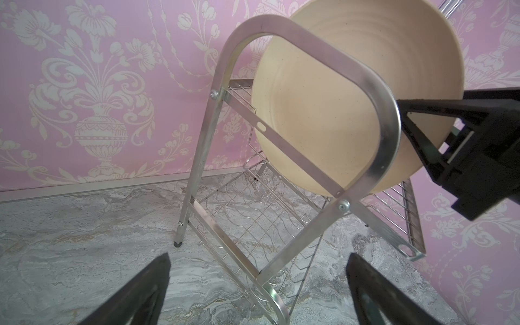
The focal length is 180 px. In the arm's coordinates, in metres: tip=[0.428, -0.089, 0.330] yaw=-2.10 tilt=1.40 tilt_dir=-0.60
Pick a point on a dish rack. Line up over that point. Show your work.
Dish rack: at (252, 224)
Where the gripper would land: below the picture
Gap right in the picture ≈ 0.121 m
Gap up in the picture ≈ 0.249 m
Picture right, in the arm's axes = (cos(yaw), sin(yaw)) = (cos(-2.10), sin(-2.10)) = (-0.505, -0.863)
Picture up, in the arm's axes = (-sin(yaw), cos(yaw)) = (0.863, -0.505)
Move = gap right * picture right + gap up * picture up = 0.121 * (-0.505, -0.863) + 0.249 * (0.863, -0.505) = (0.154, -0.230) m
Target = tip + move = (0.428, -0.089) + (0.154, -0.230) = (0.582, -0.319) m
Distance to move = sqrt(0.154^2 + (-0.230)^2) = 0.277 m
Lined up before the move (within 0.02 m)? 0.277 >= 0.02, so no
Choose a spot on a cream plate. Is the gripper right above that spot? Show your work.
Cream plate: at (398, 35)
Where the gripper would land: below the picture
Gap right in the picture ≈ 0.096 m
Gap up in the picture ≈ 0.165 m
Picture right, in the arm's axes = (cos(yaw), sin(yaw)) = (cos(-2.10), sin(-2.10)) = (-0.505, -0.863)
Picture up, in the arm's axes = (-sin(yaw), cos(yaw)) = (0.863, -0.505)
Move = gap right * picture right + gap up * picture up = 0.096 * (-0.505, -0.863) + 0.165 * (0.863, -0.505) = (0.094, -0.166) m
Target = tip + move = (0.428, -0.089) + (0.094, -0.166) = (0.522, -0.255) m
Distance to move = sqrt(0.094^2 + (-0.166)^2) = 0.191 m
Lined up (within 0.02 m)? 0.191 >= 0.02, so no
